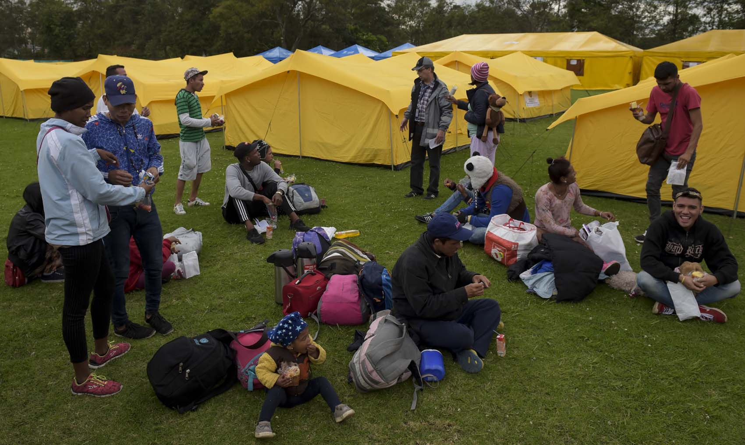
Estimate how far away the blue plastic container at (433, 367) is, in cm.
381.2
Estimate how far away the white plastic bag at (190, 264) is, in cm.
567.6
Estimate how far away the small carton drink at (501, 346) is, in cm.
415.2
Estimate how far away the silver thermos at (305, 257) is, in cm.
514.8
